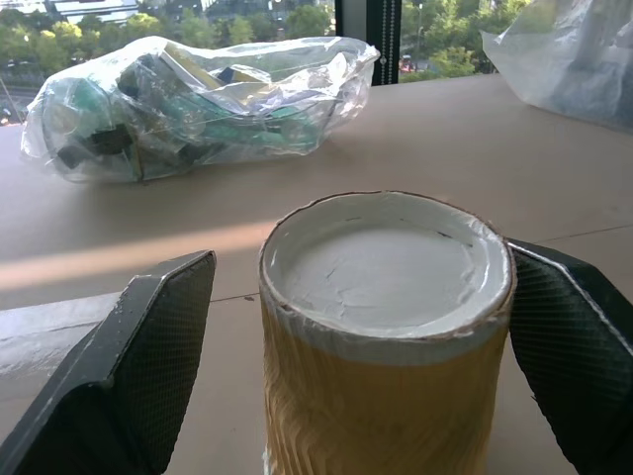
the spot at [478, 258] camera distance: 7.3 centimetres
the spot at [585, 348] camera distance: 6.4 centimetres
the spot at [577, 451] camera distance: 6.6 centimetres
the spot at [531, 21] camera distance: 39.5 centimetres
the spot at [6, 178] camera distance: 34.3 centimetres
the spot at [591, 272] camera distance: 6.9 centimetres
